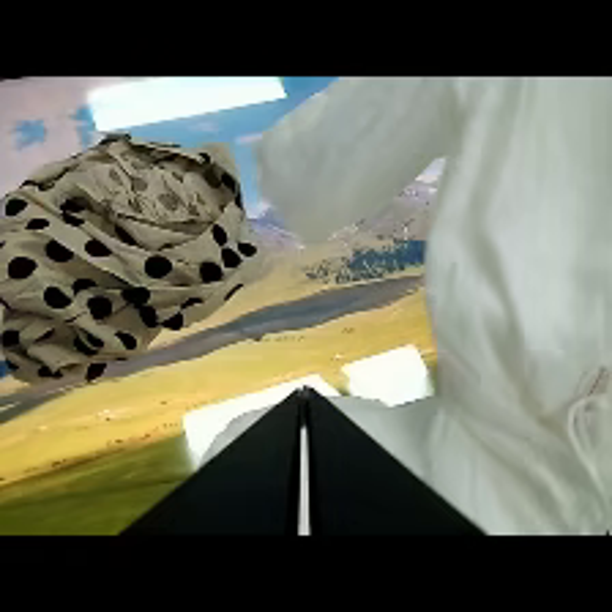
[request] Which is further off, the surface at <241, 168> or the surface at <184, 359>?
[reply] That's the surface at <241, 168>.
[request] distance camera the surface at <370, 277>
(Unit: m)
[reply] Its depth is about 0.795 m.
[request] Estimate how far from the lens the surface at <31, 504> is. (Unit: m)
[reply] Around 0.616 m.
